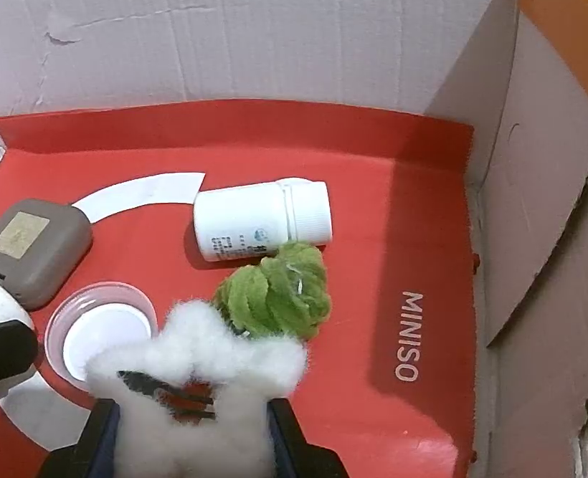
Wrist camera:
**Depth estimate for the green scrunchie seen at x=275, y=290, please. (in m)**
0.130

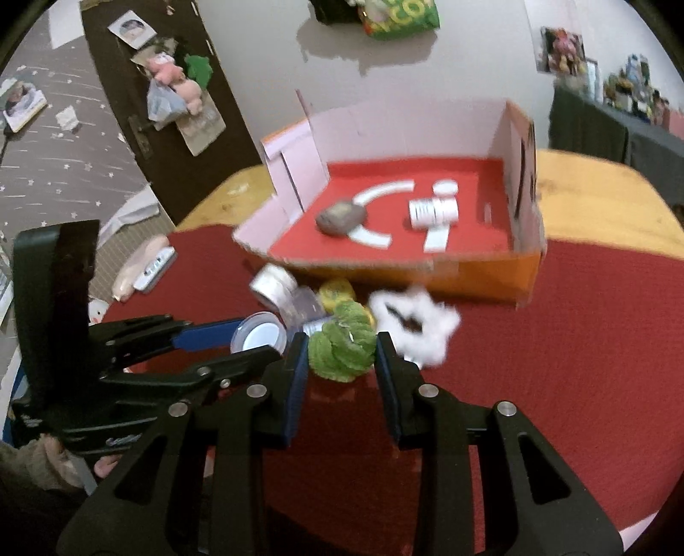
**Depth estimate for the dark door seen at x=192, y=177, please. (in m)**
1.260

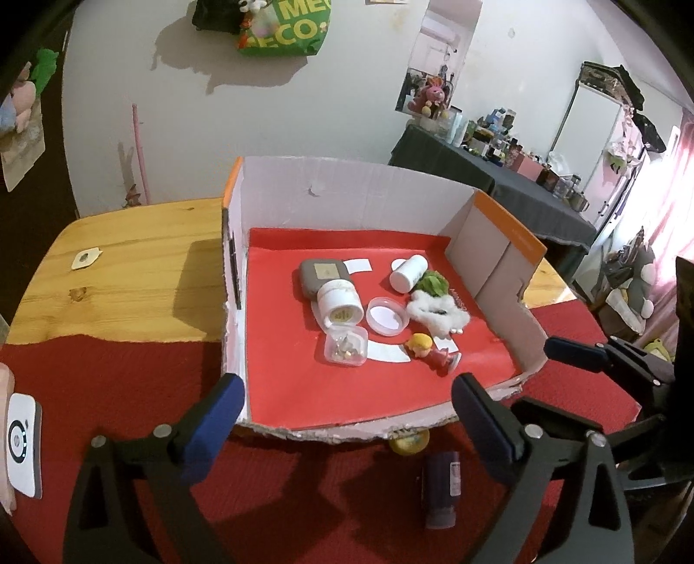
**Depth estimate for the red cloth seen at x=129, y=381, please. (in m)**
0.154

